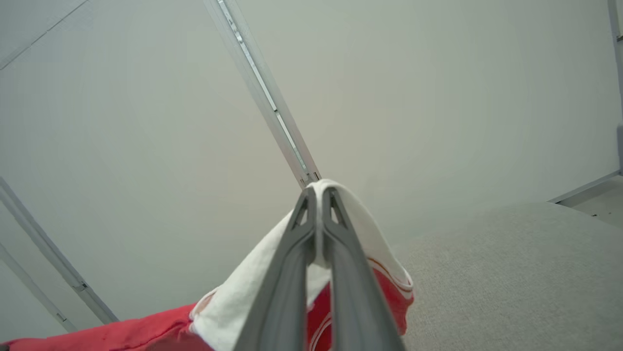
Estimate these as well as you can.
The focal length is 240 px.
Seen from the camera, the spot at pixel column 255, row 104 lies at a depth of 62.3 cm.
Checking the spot at pixel column 260, row 233 against the spot at pixel column 116, row 306, the one with less depth is the spot at pixel column 260, row 233.
Looking through the camera, the spot at pixel column 513, row 31 is about 53.1 cm away.
In this image, the depth of the spot at pixel column 105, row 102 is roughly 62.7 cm.
